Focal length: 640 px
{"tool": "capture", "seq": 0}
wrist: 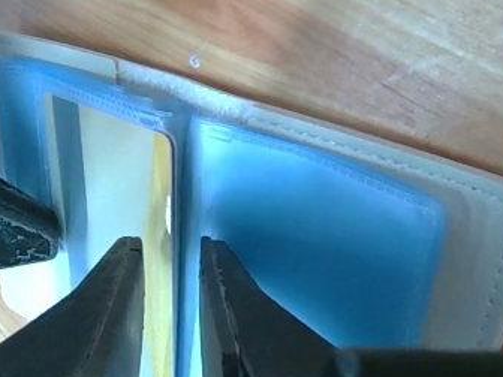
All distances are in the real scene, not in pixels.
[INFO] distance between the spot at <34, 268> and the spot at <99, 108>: 0.08 meters
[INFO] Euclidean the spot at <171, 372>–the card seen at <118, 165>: 0.06 meters
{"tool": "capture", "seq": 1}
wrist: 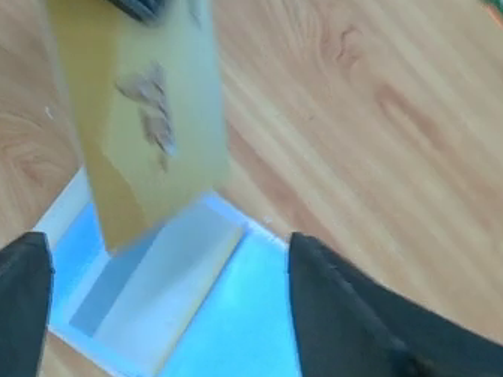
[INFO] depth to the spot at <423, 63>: 0.40 meters
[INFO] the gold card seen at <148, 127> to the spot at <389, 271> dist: 0.22 meters
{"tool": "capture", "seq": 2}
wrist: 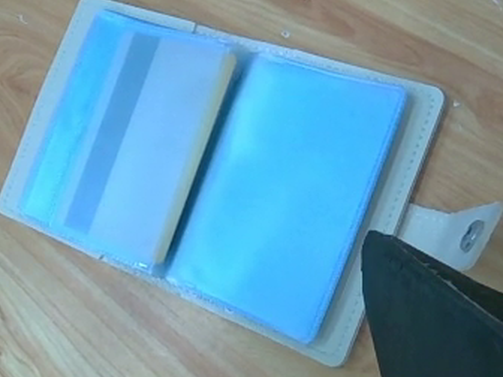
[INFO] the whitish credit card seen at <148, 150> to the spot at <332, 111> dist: 0.07 meters
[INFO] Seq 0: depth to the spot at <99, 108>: 0.16 meters
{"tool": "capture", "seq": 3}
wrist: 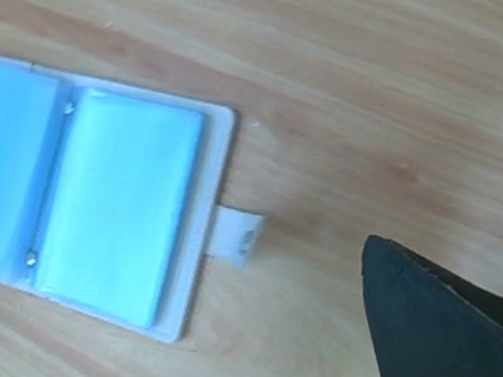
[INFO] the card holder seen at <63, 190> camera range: 0.28 meters
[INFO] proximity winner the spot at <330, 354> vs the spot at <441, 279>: the spot at <441, 279>
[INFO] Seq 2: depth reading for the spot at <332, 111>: 0.24 meters
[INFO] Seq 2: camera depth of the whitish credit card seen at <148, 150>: 0.25 meters
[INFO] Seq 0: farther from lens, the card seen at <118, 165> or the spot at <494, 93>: the card seen at <118, 165>
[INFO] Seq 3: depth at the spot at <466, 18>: 0.26 meters
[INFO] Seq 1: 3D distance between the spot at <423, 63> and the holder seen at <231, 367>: 0.22 meters
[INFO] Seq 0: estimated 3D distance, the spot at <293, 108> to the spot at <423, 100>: 0.03 meters
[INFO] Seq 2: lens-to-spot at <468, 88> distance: 0.24 meters
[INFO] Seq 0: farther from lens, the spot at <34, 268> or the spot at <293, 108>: the spot at <34, 268>
